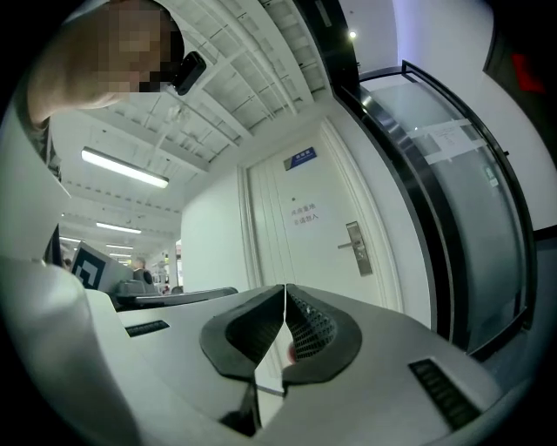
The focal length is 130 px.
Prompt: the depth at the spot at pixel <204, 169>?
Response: Approximately 1707 millimetres

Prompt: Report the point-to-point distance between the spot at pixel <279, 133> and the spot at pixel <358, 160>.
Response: Approximately 826 millimetres

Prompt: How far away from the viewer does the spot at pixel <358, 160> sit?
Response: Approximately 768 millimetres

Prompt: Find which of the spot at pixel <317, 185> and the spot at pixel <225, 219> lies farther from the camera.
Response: The spot at pixel <225, 219>

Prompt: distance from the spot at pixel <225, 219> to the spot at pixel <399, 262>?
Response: Approximately 1384 millimetres

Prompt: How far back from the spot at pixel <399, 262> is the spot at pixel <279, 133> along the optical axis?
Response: Approximately 639 millimetres

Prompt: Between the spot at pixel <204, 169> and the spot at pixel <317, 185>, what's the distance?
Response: Approximately 1681 millimetres

